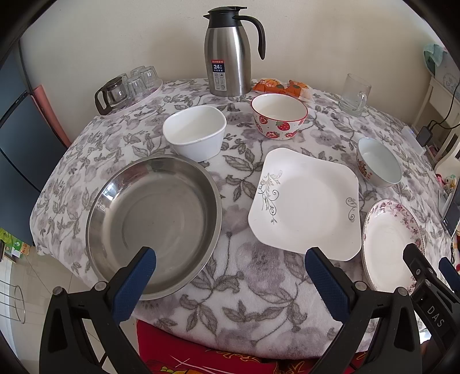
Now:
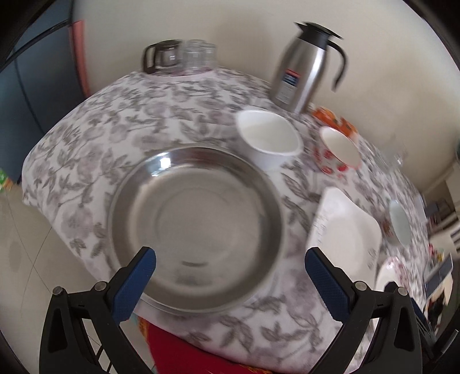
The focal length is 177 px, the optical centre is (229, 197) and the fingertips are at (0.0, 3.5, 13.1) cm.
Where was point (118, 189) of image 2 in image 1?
[90, 217]
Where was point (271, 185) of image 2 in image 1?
[203, 171]
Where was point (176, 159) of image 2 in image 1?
[127, 178]
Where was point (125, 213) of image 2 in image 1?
[99, 233]
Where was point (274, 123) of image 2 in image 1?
[201, 114]
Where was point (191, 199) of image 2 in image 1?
[143, 206]
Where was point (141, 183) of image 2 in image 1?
[104, 207]
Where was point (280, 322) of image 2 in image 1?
[243, 300]
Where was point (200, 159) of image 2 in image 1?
[145, 171]
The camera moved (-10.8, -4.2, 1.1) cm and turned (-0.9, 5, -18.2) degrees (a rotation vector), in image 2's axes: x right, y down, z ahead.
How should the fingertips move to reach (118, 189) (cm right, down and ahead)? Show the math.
Match in image 1: (90, 217)
Lens distortion: too large to triangulate
Estimated depth ≈ 20.2 cm
Right of the camera ≈ -14.7 cm
Down from the camera ≈ -1.1 cm
From the fingertips = (right, down, depth) - fingertips = (-14.7, -1.1, 20.2) - (0.0, 3.5, 13.1) = (-14.7, -4.6, 7.1) cm
Between the fingers? no
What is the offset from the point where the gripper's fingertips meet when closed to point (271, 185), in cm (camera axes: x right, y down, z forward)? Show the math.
Match in image 1: (203, 171)
Lens distortion: small
With the camera's turn undone = (203, 171) rotated by (0.9, -5, 18.2) degrees = (197, 158)
Shift in x = 197 - 271 = -74 px
Pixels from centre = 197 - 229 = -32 px
Depth = (focal length · move right - pixels from centre · move ahead) / shift = (177 · (-10.8) - (-32) · 1.1) / (-74) = (-1911.6 - (-35.2)) / (-74) = -1876.4 / (-74) = 25.4 cm
Right of the camera = (x - centre x) · depth / focal length = (271 - 229) · 25.4 / 177 = 6.0 cm
Down from the camera = (y - centre y) · depth / focal length = (185 - 197) · 25.4 / 177 = -1.7 cm
From the fingertips = (right, down, depth) - fingertips = (6.0, -1.7, 25.4) - (0.0, 3.5, 13.1) = (6.0, -5.2, 12.3) cm
Between the fingers? no
